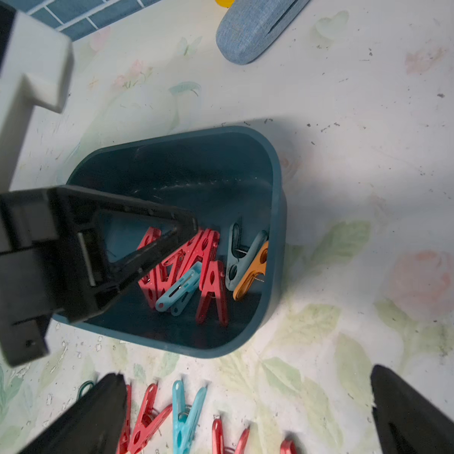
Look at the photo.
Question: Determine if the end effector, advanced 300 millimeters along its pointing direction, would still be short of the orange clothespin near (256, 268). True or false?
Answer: False

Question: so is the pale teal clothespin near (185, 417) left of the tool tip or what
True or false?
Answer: True

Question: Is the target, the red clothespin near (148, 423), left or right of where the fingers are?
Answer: left

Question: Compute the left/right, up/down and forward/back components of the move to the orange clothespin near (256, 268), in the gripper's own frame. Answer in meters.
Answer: right: 0.012; down: 0.038; forward: 0.127

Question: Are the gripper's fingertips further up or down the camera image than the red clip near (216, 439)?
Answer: Up

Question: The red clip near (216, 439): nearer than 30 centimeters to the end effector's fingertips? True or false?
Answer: True

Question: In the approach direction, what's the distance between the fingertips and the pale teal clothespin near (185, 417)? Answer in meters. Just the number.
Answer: 0.074

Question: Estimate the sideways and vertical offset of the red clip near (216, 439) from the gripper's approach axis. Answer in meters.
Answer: left: 0.021; down: 0.146

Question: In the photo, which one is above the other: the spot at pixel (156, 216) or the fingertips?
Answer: The spot at pixel (156, 216)

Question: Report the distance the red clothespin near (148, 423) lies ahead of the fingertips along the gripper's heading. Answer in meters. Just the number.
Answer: 0.079

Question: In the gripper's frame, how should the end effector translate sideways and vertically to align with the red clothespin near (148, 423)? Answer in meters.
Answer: left: 0.089; down: 0.168

